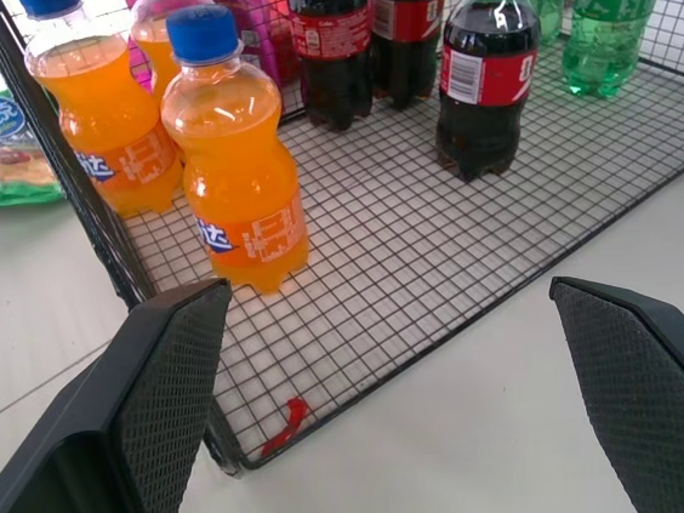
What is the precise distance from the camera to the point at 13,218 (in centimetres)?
37.0

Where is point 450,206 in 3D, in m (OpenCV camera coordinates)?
(0.077, -0.035, 0.336)

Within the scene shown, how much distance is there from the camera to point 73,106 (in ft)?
0.94

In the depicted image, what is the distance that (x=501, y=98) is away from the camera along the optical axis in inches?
11.94

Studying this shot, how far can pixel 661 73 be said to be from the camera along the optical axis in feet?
1.39

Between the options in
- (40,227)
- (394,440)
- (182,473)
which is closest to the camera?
(182,473)

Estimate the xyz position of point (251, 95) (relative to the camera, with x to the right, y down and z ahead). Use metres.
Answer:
(-0.042, -0.075, 0.221)

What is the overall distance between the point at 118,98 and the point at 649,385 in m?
0.31

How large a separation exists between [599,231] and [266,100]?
22.8 centimetres

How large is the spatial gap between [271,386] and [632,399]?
0.21 m

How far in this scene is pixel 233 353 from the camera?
27.3 cm

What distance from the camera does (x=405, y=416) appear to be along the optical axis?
0.792 ft

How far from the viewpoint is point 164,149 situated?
0.33 metres

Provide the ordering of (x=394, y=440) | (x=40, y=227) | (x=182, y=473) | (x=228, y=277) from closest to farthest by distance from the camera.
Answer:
1. (x=182, y=473)
2. (x=394, y=440)
3. (x=228, y=277)
4. (x=40, y=227)

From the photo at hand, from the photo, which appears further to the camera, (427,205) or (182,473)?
(427,205)

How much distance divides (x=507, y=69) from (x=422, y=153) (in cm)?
10.1

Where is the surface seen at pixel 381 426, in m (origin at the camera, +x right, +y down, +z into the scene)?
(0.020, 0.085, 0.239)

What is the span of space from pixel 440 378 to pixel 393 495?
0.06 m

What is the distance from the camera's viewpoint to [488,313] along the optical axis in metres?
0.28

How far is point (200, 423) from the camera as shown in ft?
0.28

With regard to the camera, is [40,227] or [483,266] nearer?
[483,266]

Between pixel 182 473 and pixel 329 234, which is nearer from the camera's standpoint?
pixel 182 473

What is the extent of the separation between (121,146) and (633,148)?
0.37 metres
